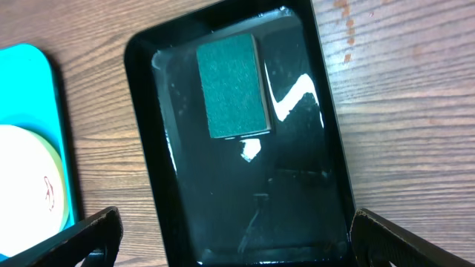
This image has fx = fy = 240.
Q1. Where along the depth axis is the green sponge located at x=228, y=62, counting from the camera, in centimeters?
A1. 22.4 cm or so.

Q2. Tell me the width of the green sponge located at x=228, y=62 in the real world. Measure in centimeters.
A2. Best guess: 5.6 cm.

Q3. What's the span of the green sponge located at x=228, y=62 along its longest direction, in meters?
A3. Roughly 0.091 m at its longest.

